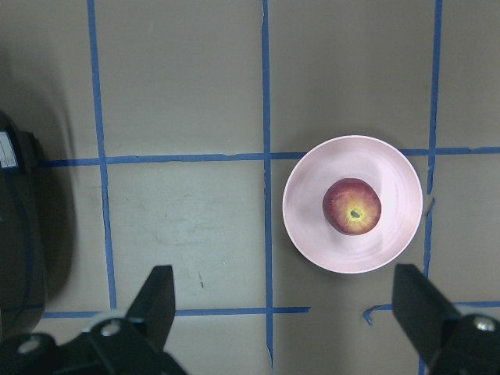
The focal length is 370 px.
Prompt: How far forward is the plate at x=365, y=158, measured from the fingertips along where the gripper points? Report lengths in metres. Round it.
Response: The plate at x=365, y=158: 0.37 metres.

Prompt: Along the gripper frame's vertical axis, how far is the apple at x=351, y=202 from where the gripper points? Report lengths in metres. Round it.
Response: Go 0.05 metres down.

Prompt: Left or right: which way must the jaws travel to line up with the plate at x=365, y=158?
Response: Going by the photo, right.

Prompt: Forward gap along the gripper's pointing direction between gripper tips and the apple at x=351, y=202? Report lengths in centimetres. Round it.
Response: 30 centimetres in the pointing direction.

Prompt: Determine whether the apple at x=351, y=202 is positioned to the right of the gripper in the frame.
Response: Yep

